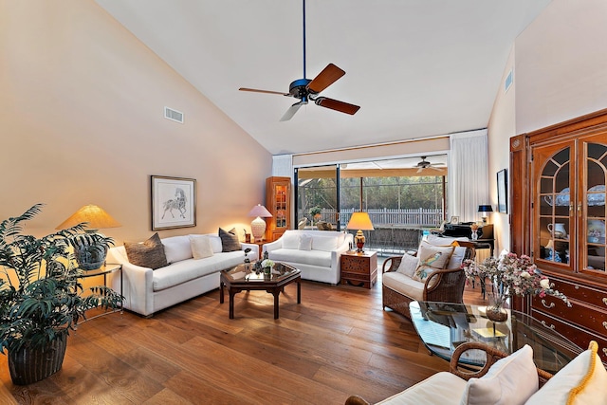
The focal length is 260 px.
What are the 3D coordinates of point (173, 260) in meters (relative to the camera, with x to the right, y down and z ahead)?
(-2.00, 0.89, 3.94)

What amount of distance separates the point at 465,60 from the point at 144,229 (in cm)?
513

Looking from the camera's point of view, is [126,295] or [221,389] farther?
[126,295]

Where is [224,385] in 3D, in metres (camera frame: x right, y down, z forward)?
(-0.60, 1.39, 1.95)

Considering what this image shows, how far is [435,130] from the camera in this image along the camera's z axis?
488 centimetres

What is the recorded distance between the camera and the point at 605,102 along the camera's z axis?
202 centimetres

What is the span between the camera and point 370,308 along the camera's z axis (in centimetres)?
331

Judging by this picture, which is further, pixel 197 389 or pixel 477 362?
pixel 197 389

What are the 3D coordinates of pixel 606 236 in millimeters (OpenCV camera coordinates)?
(2356, 266, 1996)

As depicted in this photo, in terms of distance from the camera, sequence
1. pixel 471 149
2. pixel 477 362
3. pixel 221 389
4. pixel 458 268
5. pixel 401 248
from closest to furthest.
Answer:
pixel 477 362
pixel 221 389
pixel 458 268
pixel 471 149
pixel 401 248

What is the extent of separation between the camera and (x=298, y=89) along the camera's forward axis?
8.37ft

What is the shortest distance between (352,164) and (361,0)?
3915 millimetres

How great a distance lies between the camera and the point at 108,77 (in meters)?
3.57

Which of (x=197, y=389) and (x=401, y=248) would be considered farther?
(x=401, y=248)

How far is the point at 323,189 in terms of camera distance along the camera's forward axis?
660cm

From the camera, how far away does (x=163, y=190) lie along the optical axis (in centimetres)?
428

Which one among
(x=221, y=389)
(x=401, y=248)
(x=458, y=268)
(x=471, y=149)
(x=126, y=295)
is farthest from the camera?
(x=401, y=248)

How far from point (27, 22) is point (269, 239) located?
4.92m

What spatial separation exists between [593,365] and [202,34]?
461cm

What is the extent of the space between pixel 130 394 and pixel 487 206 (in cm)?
509

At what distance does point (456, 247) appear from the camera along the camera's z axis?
9.66 ft

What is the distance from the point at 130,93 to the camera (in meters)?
3.82

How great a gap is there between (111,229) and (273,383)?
3.17m
